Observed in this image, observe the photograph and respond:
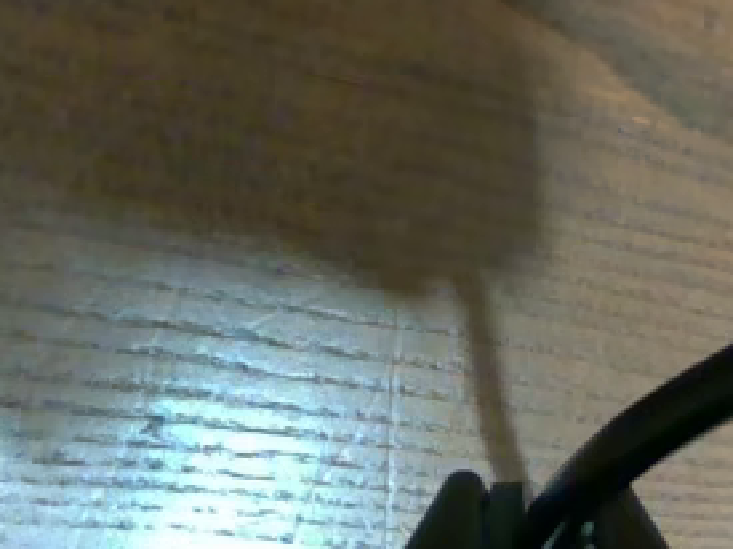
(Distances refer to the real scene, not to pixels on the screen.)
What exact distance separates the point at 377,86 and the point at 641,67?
35 mm

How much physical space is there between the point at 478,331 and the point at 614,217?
0.024 metres

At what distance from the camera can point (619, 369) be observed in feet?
0.412

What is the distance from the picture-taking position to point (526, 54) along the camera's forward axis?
105 mm

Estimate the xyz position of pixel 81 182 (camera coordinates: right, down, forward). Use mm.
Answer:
(-30, -10, 102)

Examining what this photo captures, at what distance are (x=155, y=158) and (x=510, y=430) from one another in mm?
61

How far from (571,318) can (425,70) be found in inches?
1.64

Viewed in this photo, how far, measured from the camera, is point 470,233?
113mm

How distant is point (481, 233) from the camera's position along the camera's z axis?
0.372 ft

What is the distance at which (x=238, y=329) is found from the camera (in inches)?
4.42

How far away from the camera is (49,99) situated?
9.8 cm

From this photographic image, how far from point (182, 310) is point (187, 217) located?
1.2 centimetres

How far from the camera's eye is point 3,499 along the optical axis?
0.379 feet

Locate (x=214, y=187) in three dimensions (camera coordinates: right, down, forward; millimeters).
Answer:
(-17, -10, 105)

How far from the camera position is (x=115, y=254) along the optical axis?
106mm

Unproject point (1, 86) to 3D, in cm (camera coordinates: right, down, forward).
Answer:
(-3.7, -2.0, 9.7)

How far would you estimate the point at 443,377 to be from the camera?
0.120m

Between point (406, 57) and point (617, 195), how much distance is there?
0.035 m
